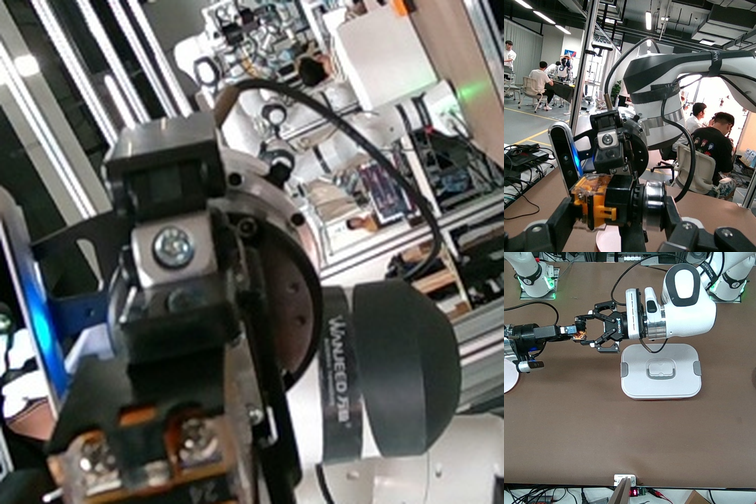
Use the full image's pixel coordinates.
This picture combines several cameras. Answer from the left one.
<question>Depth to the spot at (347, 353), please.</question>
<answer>Roughly 40.1 centimetres.</answer>
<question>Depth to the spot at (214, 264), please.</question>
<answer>Roughly 16.9 centimetres.</answer>
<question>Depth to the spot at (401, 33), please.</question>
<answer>Roughly 294.0 centimetres.</answer>
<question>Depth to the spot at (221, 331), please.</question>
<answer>Roughly 14.6 centimetres.</answer>
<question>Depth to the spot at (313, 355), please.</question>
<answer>Roughly 27.1 centimetres.</answer>
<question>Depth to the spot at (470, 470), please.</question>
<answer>Roughly 85.1 centimetres.</answer>
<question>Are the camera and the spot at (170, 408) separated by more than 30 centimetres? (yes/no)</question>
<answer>No</answer>
